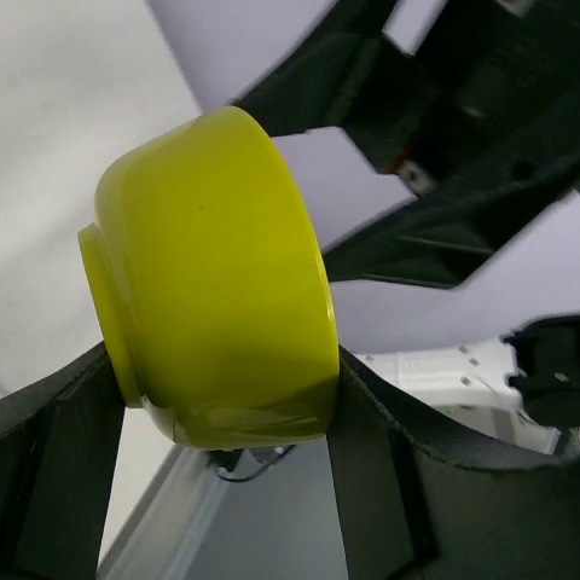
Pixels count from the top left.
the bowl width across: 2.3 in
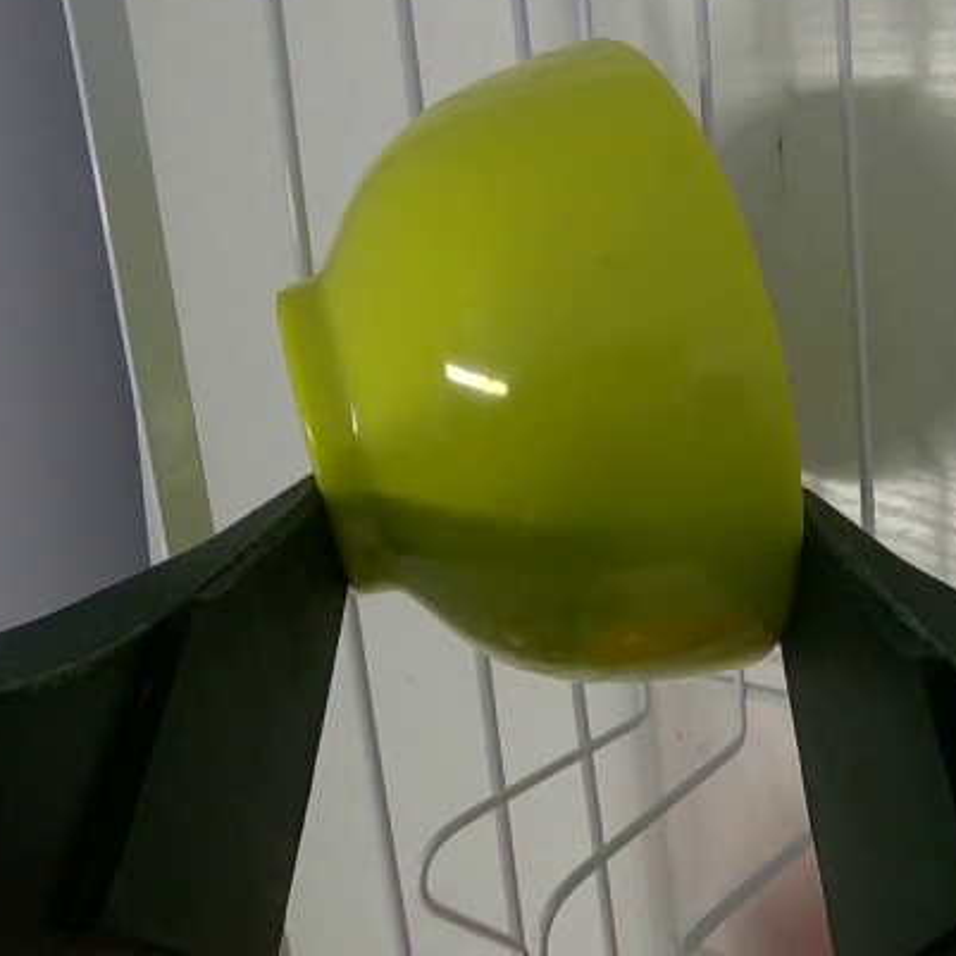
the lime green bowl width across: 2.4 in
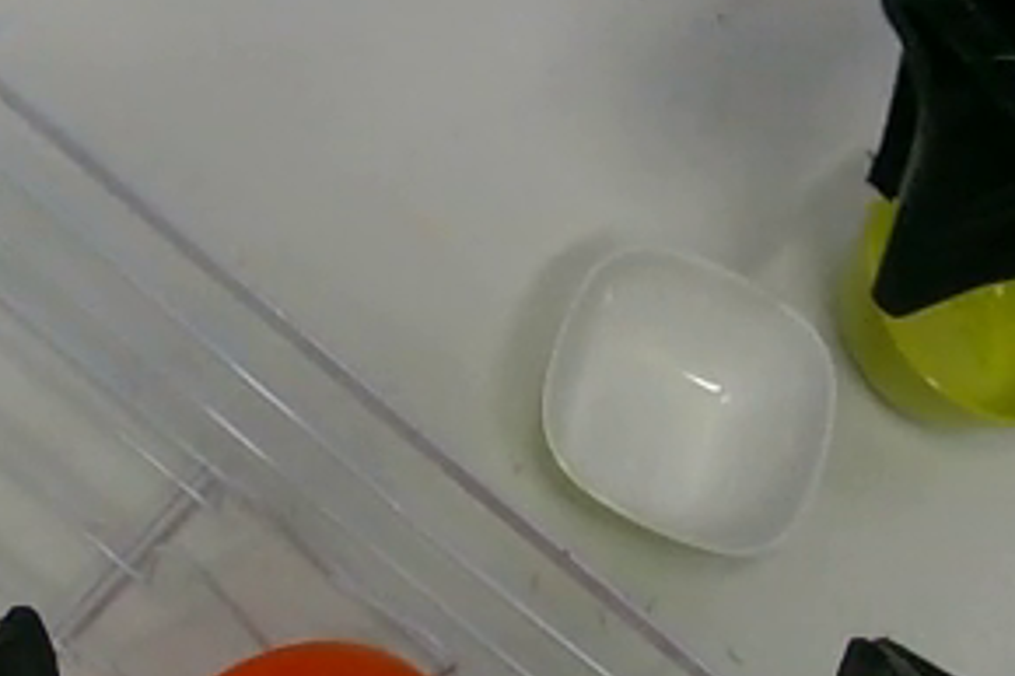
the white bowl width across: 4.2 in
